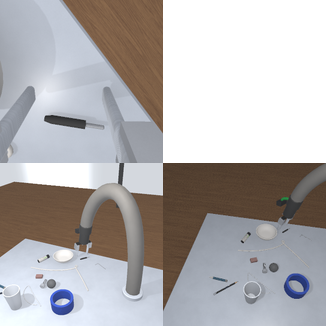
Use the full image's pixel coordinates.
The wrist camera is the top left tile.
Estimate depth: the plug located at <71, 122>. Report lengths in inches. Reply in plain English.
The depth is 5.4 in.

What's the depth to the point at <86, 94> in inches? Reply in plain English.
It's roughly 5.3 in from the lens.

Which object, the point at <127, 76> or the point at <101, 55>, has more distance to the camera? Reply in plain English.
The point at <127, 76>.

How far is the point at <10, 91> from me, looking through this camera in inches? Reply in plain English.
Maybe 5.6 in.

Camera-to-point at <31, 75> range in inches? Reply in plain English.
The point at <31, 75> sits about 5.3 in away.

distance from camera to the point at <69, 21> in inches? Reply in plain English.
Estimated at 4.6 in.

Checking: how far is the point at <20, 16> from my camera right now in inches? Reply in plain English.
Maybe 4.7 in.

